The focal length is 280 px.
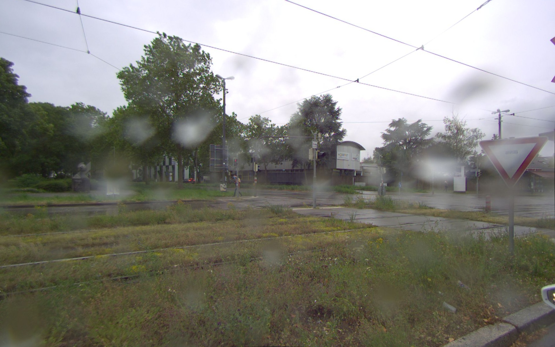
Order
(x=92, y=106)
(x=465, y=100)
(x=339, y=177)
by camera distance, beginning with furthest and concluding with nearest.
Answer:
(x=92, y=106), (x=339, y=177), (x=465, y=100)

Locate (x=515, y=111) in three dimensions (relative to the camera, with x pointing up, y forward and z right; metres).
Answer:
(1.78, 8.20, 6.81)

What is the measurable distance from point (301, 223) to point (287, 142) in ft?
144

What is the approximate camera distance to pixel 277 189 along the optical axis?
141 ft

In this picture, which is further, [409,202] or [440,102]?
[409,202]

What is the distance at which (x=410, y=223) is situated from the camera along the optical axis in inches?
365

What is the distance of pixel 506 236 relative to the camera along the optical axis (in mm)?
5794

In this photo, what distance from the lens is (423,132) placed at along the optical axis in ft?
16.3

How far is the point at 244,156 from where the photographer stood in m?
67.5

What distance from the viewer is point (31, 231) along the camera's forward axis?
7.25m

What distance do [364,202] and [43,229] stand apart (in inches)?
520

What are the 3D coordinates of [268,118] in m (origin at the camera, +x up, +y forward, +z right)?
(11.31, 58.39, -2.19)

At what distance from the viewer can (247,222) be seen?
348 inches

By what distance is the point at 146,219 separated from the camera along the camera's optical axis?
29.9 ft

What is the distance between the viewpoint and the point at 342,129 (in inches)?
2216

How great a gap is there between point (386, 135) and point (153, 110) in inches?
2417

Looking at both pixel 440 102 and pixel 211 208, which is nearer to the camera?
pixel 440 102

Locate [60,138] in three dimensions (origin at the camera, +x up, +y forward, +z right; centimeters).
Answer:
(550, 4340, -3336)

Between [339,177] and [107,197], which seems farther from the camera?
[339,177]

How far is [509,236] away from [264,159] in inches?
2280

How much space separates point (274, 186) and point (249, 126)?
749 inches

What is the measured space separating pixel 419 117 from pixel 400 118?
15.6 ft

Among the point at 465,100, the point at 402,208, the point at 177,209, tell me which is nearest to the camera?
the point at 465,100
